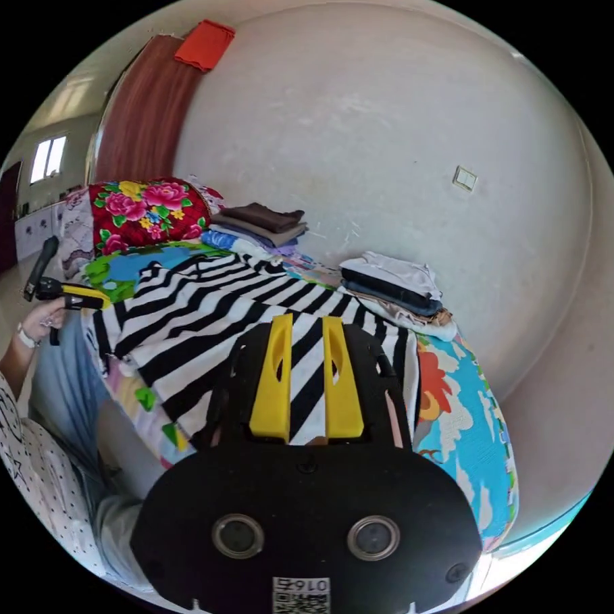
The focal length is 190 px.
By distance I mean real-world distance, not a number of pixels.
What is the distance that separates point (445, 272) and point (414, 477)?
133.1cm

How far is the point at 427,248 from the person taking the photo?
1.021 meters

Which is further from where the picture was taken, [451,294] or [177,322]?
[451,294]

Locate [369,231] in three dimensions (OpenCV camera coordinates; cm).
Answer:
(39.3, -48.4, 113.2)

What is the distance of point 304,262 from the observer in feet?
4.291

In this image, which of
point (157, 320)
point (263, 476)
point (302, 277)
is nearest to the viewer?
point (263, 476)

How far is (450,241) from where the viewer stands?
94.7 cm

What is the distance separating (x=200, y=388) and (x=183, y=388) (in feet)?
0.107

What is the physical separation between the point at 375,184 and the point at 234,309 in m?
1.109

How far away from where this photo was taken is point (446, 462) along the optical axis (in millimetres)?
240

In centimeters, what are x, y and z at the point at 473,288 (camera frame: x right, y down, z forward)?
(109.4, -13.9, 97.5)

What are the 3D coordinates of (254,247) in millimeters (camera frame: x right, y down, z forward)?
(-289, -333, 1019)

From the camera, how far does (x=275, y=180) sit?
1.224m

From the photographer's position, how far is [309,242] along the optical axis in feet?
4.304

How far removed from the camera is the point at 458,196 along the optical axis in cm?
81.9

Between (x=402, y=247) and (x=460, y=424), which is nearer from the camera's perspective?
(x=460, y=424)

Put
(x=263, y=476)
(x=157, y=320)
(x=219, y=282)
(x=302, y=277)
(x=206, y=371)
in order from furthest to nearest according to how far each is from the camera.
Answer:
(x=302, y=277)
(x=219, y=282)
(x=157, y=320)
(x=206, y=371)
(x=263, y=476)

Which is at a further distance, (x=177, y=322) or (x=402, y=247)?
(x=402, y=247)

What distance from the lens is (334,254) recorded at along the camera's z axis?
50.34 inches

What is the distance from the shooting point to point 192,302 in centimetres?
49.5

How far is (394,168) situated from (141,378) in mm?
1453

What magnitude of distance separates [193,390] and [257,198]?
1451 millimetres

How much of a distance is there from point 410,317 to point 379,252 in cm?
56.8
